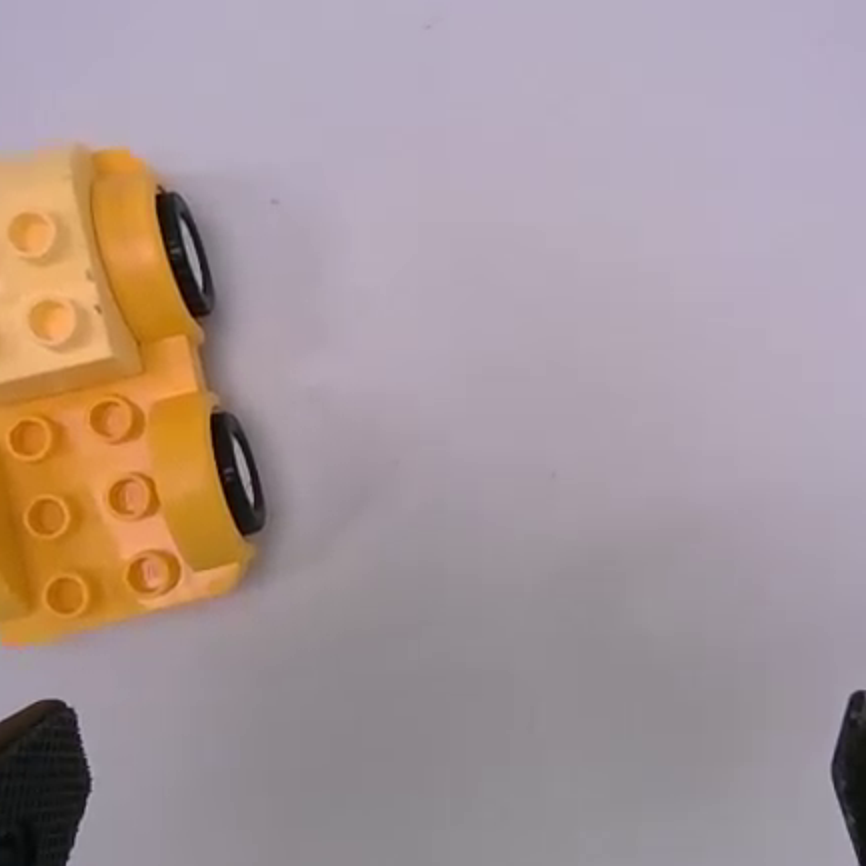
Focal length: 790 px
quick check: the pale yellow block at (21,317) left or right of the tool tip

Left.

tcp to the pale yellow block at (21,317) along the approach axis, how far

Roughly 0.065 m.

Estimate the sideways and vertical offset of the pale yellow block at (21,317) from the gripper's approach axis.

0.078 m to the left / 0.034 m up.

